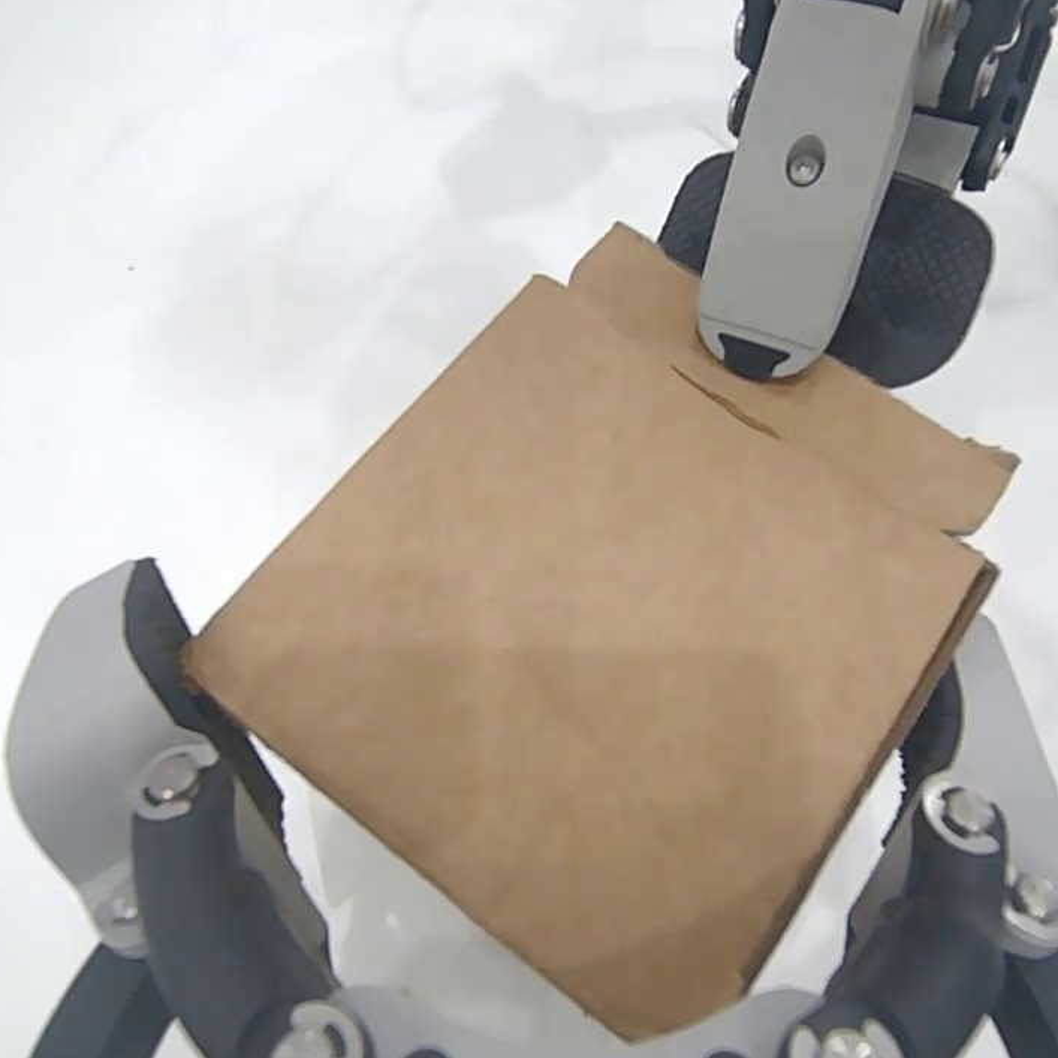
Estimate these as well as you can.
| width of the carton located at column 600, row 660 | 9 centimetres |
| distance camera to the carton located at column 600, row 660 | 10 centimetres |
